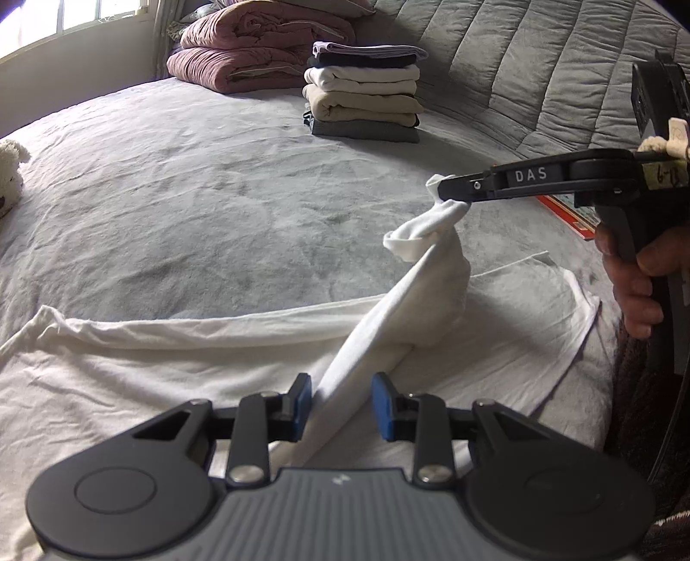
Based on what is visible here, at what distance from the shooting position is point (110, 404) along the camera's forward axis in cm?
14.0

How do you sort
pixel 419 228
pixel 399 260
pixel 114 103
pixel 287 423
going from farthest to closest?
pixel 114 103
pixel 399 260
pixel 419 228
pixel 287 423

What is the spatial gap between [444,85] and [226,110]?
57.8cm

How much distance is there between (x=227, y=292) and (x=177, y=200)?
0.16 m

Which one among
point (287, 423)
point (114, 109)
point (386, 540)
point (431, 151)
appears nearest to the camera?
point (386, 540)

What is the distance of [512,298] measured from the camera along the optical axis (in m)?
0.26

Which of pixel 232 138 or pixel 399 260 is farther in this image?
pixel 232 138

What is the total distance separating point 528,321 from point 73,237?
432mm

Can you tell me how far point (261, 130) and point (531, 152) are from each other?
0.57m

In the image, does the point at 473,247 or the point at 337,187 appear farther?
the point at 337,187

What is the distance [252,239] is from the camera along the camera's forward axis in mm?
257

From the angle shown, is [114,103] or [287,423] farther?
[114,103]

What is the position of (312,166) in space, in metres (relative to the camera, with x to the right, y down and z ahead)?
(-0.035, -0.174, 0.383)

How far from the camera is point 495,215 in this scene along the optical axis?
366mm

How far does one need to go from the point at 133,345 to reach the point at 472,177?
9.29 inches

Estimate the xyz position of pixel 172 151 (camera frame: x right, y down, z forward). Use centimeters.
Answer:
(-24.6, -22.2, 38.8)

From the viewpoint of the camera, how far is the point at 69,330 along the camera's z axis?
0.15 metres

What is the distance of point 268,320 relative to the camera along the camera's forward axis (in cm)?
19.7

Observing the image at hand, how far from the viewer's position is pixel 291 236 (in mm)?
266

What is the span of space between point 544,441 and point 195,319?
183 millimetres

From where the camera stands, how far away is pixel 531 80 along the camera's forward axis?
525 mm

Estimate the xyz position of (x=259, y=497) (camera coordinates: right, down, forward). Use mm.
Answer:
(-15, 36, 51)

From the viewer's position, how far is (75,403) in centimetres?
13.1
